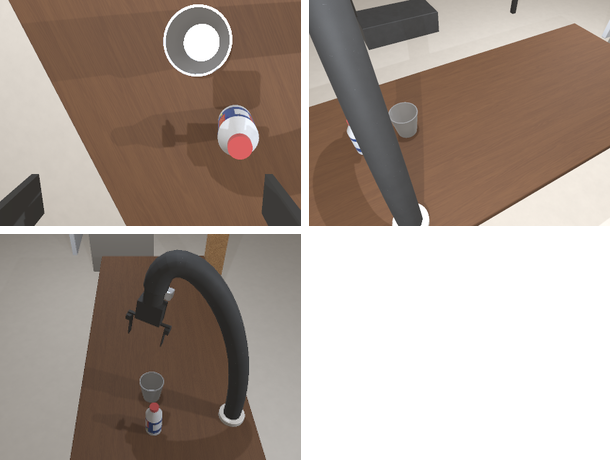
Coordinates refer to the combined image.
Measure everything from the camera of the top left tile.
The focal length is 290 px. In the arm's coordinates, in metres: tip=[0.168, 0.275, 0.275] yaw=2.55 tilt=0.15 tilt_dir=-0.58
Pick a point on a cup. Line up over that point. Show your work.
Cup: pixel (198, 40)
Going straight down, the gripper lands at: (202, 86)
Offset right in the picture ≈ -0.009 m
Offset up in the picture ≈ 0.072 m
Picture right, in the arm's axes = (cos(yaw), sin(yaw)) = (cos(2.55), sin(2.55)) = (-0.830, 0.558)
Picture up, in the arm's axes = (-sin(yaw), cos(yaw)) = (-0.558, -0.830)
Move = offset right * picture right + offset up * picture up = -0.009 * (-0.830, 0.558) + 0.072 * (-0.558, -0.830) = (-0.033, -0.065) m
Target = tip + move = (0.168, 0.275) + (-0.033, -0.065) = (0.135, 0.210) m
Length of the move = sqrt((-0.033)^2 + (-0.065)^2) = 0.073 m
Lined up to begin with (within 0.02 m)? 0.073 >= 0.02, so no
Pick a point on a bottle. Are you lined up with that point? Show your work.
Bottle: pixel (237, 132)
Going straight down, the gripper lands at: (202, 86)
Offset right in the picture ≈ 0.051 m
Offset up in the picture ≈ -0.043 m
Picture right, in the arm's axes = (cos(yaw), sin(yaw)) = (cos(2.55), sin(2.55)) = (-0.830, 0.558)
Picture up, in the arm's axes = (-sin(yaw), cos(yaw)) = (-0.558, -0.830)
Move = offset right * picture right + offset up * picture up = 0.051 * (-0.830, 0.558) + (-0.043) * (-0.558, -0.830) = (-0.018, 0.064) m
Target = tip + move = (0.168, 0.275) + (-0.018, 0.064) = (0.150, 0.339) m
Length of the move = sqrt((-0.018)^2 + 0.064^2) = 0.066 m
Lined up (within 0.02 m)? 0.066 >= 0.02, so no
